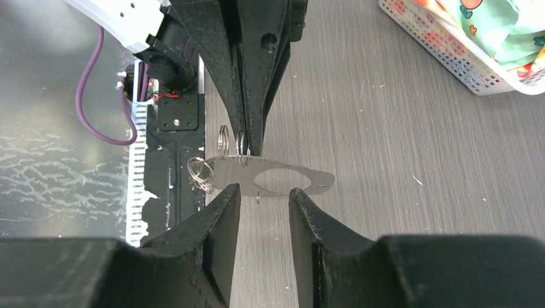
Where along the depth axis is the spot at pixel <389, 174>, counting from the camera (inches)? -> 19.3 inches
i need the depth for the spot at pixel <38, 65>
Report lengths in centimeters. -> 49.7 centimeters
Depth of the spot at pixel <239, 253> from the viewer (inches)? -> 17.8 inches
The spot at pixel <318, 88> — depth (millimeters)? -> 518 millimeters
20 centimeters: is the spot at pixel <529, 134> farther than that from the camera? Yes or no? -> yes
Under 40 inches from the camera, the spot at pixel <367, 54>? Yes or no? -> yes
